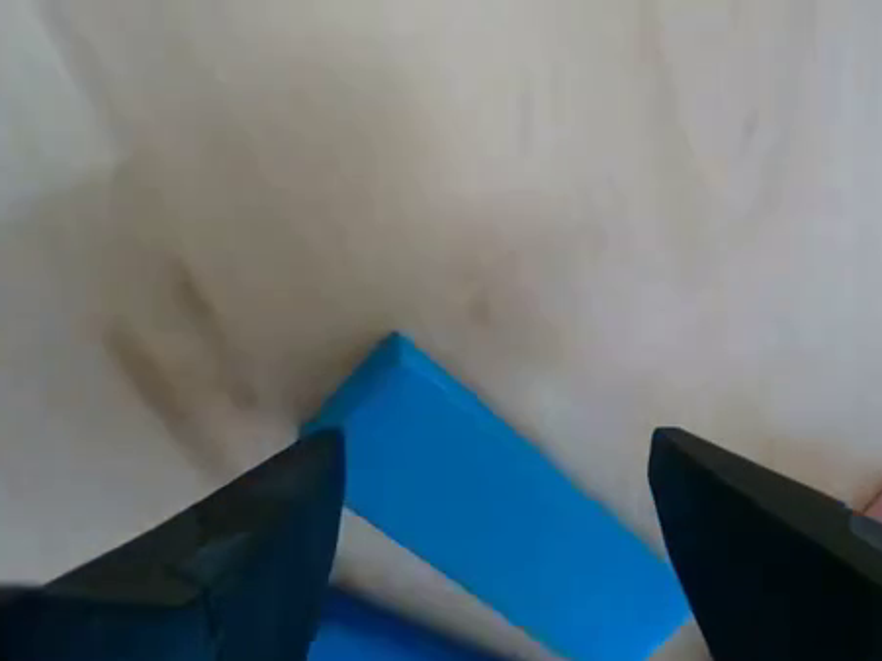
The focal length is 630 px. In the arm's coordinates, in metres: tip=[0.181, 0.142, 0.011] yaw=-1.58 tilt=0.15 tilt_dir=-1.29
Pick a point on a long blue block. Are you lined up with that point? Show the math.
Long blue block: at (495, 513)
Spot straight below the gripper: (490, 428)
Error right in the image ≈ 0.001 m
Error up in the image ≈ -0.019 m
Image right, in the arm's axes = (cos(yaw), sin(yaw)) = (cos(-1.58), sin(-1.58)) = (-0.009, -1.000)
Image up, in the arm's axes = (-sin(yaw), cos(yaw)) = (1.000, -0.009)
Move = error right × image right + error up × image up = 0.001 × (-0.009, -1.000) + (-0.019) × (1.000, -0.009) = (-0.019, -0.001) m
Target = tip + move = (0.181, 0.142) + (-0.019, -0.001) = (0.162, 0.141) m
Distance to move = √((-0.019)² + (-0.001)²) = 0.019 m
Lined up (within 0.02 m)? 0.019 < 0.02, so yes
